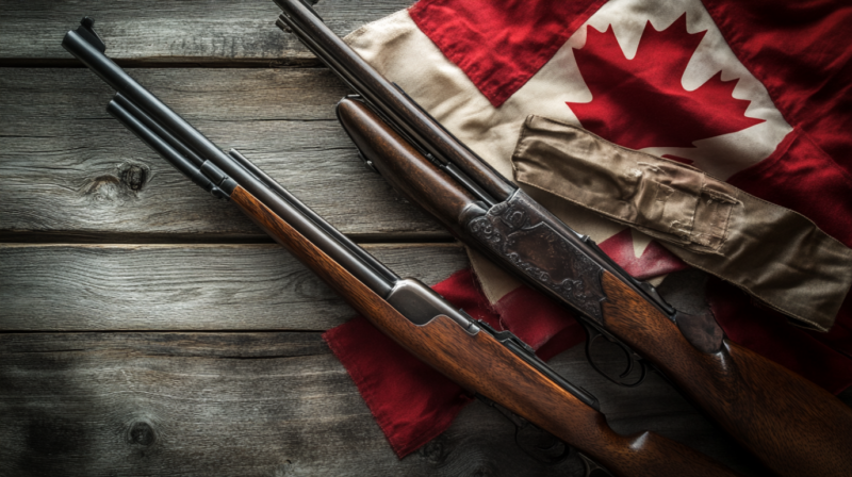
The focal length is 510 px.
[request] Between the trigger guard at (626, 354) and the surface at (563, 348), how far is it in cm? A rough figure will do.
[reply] 7 cm
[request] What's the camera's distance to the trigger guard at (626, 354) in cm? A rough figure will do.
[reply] 51 cm
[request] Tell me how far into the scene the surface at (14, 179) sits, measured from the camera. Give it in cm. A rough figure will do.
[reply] 58 cm
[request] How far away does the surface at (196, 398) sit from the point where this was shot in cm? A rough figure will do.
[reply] 56 cm
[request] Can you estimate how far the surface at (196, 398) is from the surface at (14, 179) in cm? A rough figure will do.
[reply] 33 cm
